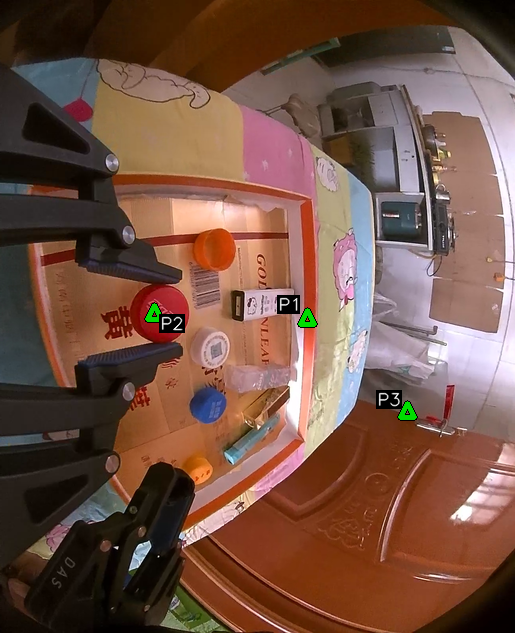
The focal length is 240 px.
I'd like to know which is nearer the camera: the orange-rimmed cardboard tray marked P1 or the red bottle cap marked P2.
Looks like the red bottle cap.
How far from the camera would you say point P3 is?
I'd estimate 44.4 inches.
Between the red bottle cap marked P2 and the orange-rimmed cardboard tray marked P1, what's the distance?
Close to 7.0 inches.
